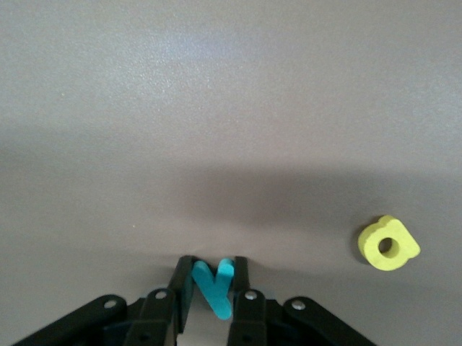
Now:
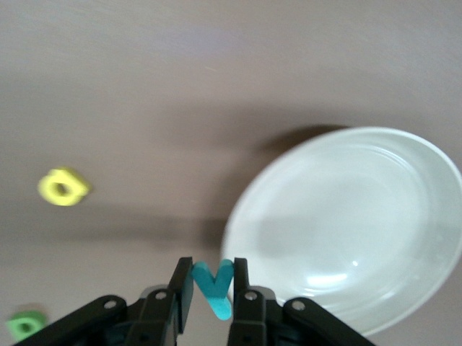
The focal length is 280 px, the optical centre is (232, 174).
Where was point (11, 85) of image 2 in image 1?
[355, 107]
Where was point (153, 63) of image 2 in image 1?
out of view
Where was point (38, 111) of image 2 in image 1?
[377, 140]
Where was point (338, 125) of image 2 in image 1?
out of view
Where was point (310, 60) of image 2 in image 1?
out of view
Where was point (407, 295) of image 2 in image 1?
out of view
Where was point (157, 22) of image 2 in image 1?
out of view
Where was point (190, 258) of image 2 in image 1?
on the gripper
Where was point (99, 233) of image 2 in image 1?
[406, 314]
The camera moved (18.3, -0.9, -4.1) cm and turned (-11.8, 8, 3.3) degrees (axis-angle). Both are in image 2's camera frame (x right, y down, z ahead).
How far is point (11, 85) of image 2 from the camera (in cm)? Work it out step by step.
Same point in image 1: (355, 107)
Lens distortion: small
Without the rotation = (355, 107) rotated by (11.8, -8, -3.3) degrees = (312, 41)
Parallax in x = 312 - 11 = 301 px
Pixels from centre = 312 - 232 = 80 px
Depth = (focal length · move right - pixels from centre · move ahead) / parallax = (280 · 18.3 - 80 · (-4.1)) / 301 = (5124 - (-328)) / 301 = 5452 / 301 = 18.1 cm
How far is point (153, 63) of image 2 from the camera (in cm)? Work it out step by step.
Same point in image 1: out of view, so can't triangulate
Depth ≈ 18.2 cm
